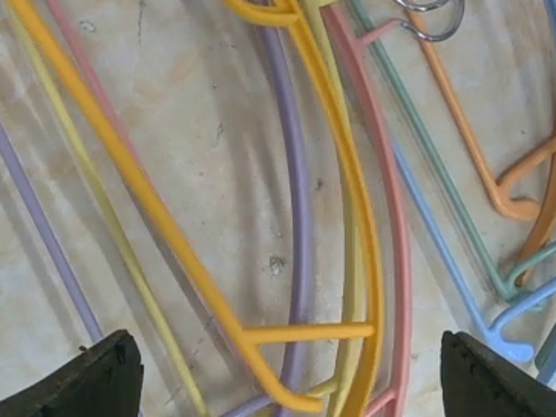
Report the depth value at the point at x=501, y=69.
0.363 m
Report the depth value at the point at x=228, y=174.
0.299 m
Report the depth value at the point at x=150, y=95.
0.287 m
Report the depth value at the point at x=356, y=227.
0.290 m
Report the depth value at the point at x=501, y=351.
0.339 m
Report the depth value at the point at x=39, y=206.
0.266 m
